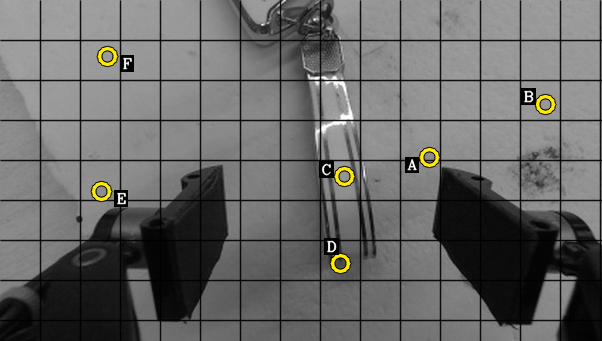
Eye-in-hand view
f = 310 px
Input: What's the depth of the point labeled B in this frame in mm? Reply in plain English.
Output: The depth is 129mm.
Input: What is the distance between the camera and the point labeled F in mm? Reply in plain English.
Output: Close to 136mm.
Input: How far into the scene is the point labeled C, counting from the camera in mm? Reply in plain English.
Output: 124mm, roughly.
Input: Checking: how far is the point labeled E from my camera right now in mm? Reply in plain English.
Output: 133mm, roughly.
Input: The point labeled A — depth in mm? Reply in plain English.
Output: 129mm.
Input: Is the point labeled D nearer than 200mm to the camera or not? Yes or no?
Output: yes
